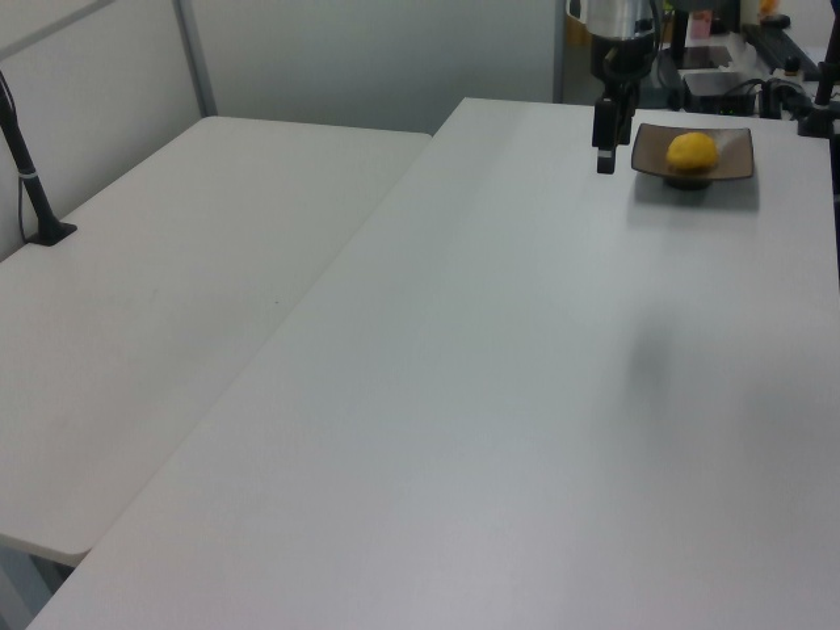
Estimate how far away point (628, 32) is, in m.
0.928
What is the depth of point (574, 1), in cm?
99.4
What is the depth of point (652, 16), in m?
0.925
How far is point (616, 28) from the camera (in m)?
0.928
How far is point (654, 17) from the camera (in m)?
0.927
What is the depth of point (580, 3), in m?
0.978
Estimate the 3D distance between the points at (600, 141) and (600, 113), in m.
0.035
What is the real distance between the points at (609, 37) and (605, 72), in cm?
4.1
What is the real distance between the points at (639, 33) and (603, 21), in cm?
4.5
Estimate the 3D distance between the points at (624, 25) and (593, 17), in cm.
3.9
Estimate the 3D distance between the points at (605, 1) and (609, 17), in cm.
1.8
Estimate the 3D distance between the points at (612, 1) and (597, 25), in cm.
3.4
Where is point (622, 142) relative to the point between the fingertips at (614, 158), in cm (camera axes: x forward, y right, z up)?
2.9, 1.8, 2.7
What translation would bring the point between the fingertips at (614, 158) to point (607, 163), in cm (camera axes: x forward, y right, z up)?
-5.2, -2.3, -1.7
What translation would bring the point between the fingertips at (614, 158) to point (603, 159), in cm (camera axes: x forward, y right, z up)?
-5.3, -2.8, -1.2
